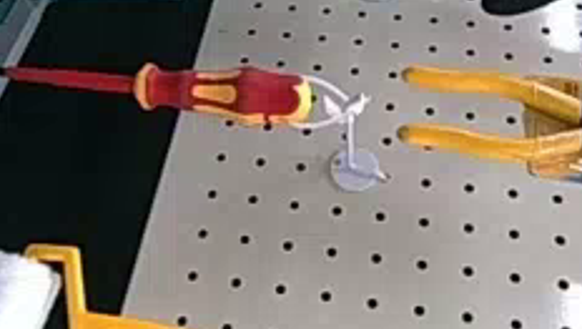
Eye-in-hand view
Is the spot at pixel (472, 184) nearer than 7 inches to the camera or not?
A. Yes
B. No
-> B
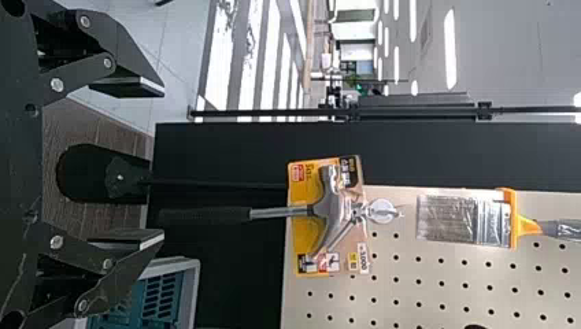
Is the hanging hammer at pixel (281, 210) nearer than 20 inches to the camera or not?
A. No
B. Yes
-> B
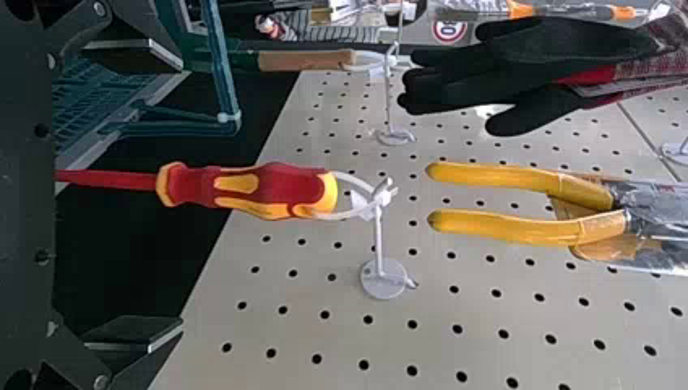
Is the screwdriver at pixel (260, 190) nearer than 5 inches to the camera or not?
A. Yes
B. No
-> B
